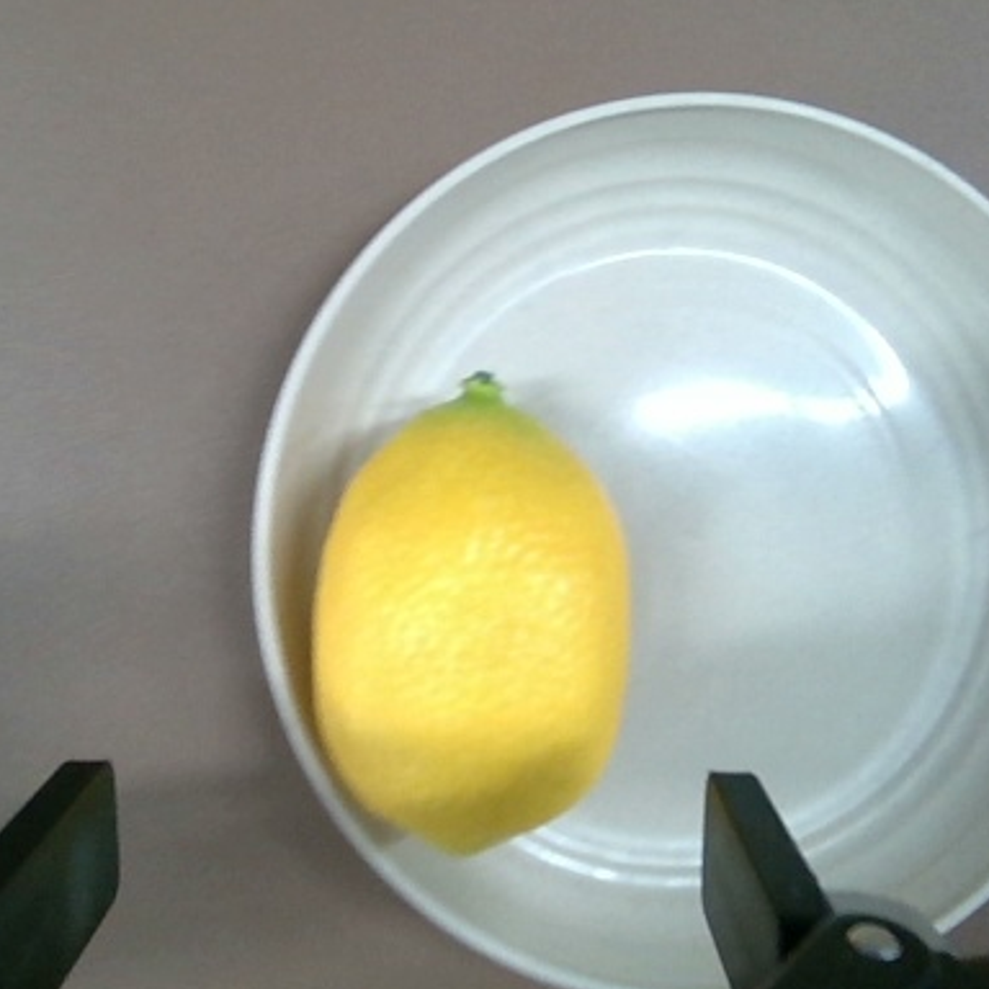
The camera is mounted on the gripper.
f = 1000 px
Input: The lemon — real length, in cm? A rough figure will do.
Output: 9 centimeters
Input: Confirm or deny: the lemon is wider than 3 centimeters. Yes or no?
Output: Yes
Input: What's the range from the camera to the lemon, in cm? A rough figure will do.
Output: 17 centimeters
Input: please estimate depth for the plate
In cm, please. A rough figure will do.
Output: 24 centimeters
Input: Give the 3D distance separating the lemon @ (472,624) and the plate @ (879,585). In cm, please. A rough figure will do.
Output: 12 centimeters
